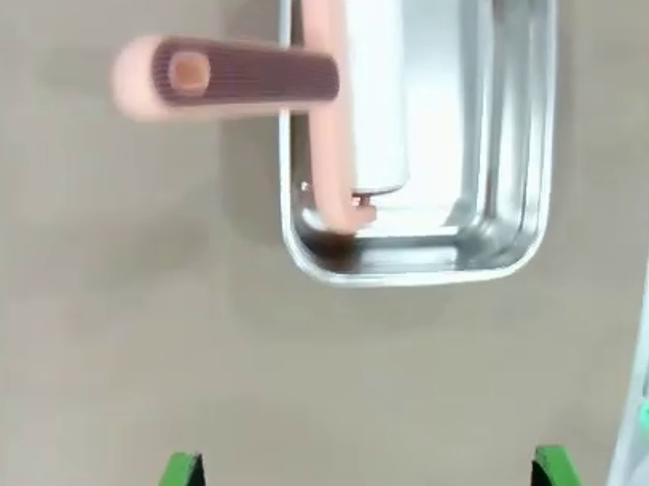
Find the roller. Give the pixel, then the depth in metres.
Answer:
[236, 70], 0.174 metres

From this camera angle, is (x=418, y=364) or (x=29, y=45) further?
(x=418, y=364)

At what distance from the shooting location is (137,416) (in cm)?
31.2

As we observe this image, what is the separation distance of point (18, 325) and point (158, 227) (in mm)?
100

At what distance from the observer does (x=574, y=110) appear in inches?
12.45

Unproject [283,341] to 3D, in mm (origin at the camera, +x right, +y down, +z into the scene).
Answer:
(-23, 54, 317)

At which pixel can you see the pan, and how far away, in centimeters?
(491, 223), 30.4 centimeters

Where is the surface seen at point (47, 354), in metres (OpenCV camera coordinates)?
(-0.157, 0.059, 0.298)

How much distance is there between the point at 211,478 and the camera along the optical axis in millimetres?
327

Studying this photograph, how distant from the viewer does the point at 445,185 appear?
0.314m

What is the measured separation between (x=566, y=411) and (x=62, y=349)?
0.321m

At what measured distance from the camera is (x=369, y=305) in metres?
0.320

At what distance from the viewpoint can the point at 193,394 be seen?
31.5cm

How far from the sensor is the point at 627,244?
1.110 feet

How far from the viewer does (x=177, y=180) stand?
293mm

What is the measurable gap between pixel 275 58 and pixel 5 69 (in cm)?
17.0

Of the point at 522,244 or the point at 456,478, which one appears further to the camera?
the point at 456,478

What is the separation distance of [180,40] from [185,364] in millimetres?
203

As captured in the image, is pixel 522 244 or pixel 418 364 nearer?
pixel 522 244
